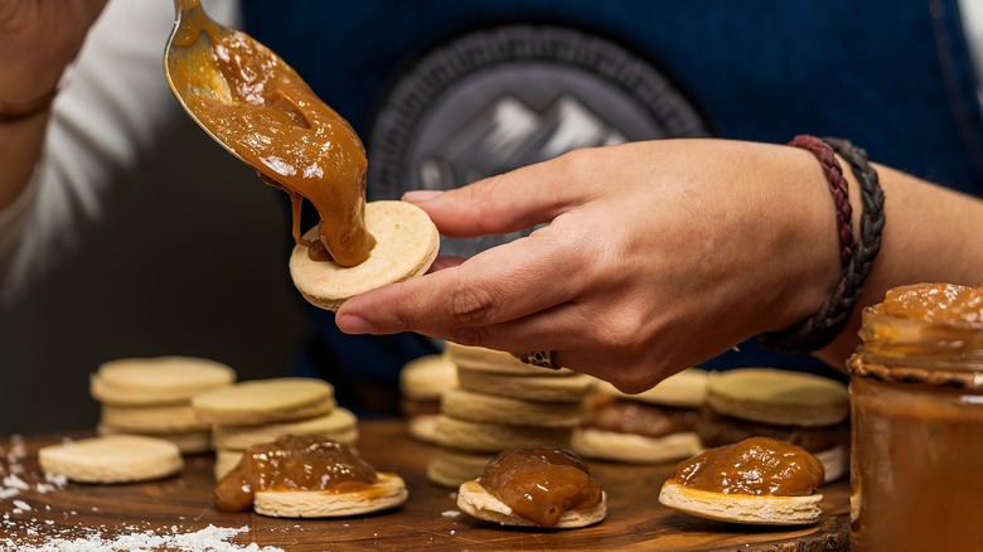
**Could you estimate how far the circular logo patch is from the camera? Tell me briefly.**
About 795 mm.

**What's the camera depth reading for the cookie held in hand @ [383, 260]? Tell me briefly.**
Close to 589 mm.

**Which is farther away in this picture, the spot at [377, 319] or the spot at [490, 376]? Answer in a sentence.**
I'd go with the spot at [490, 376].

**Distance of the round cookie @ [742, 506] from the lens? Answer in a sentence.**
Its depth is about 559 mm.

**Is the spot at [18, 420] in front of the dark bracelet @ [851, 267], as seen from the camera? True or false?**
false

